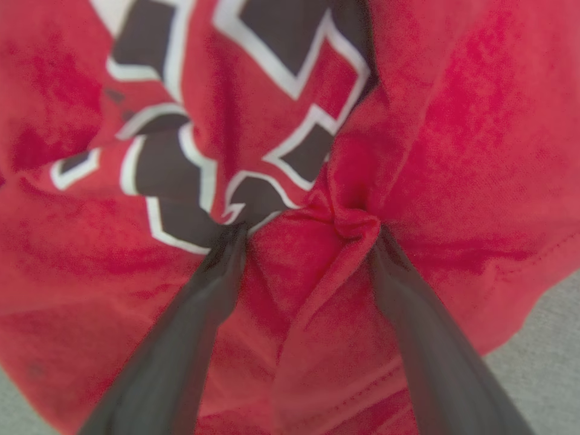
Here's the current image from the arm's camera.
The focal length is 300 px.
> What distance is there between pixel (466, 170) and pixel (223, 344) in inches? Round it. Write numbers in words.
Four inches
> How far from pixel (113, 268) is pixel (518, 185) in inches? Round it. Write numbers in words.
Five inches
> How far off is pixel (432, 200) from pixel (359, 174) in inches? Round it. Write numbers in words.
One inch
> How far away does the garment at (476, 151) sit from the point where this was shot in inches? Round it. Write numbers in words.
Three inches
